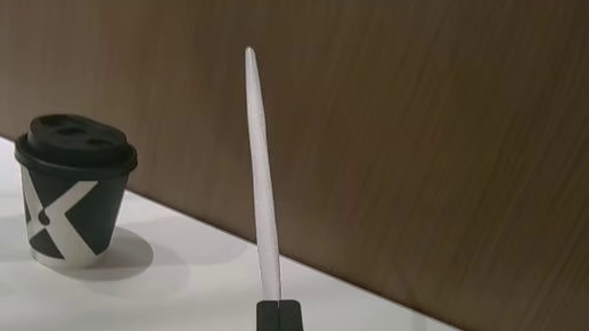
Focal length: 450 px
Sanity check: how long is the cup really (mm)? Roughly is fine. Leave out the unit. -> 122
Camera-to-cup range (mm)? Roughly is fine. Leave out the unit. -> 317
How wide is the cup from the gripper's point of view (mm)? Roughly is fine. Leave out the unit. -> 75
